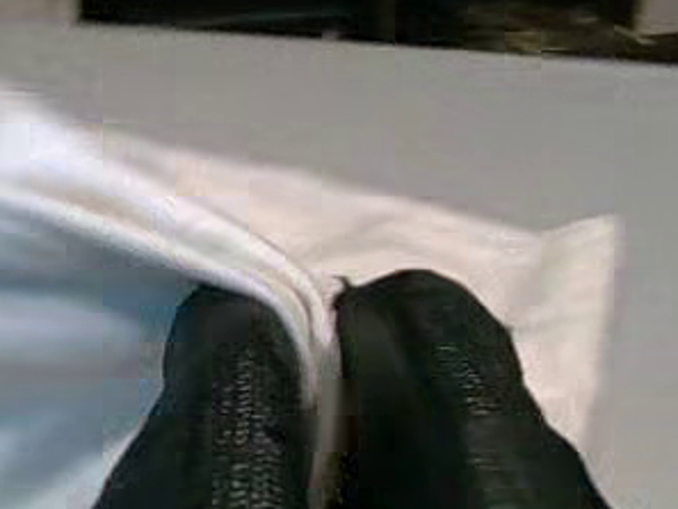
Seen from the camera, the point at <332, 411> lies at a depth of 8cm.
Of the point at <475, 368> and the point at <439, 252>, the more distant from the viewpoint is the point at <439, 252>.
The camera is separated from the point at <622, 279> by 38cm.
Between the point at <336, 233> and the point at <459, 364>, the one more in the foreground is the point at <459, 364>.
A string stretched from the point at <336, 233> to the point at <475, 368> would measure 32cm.
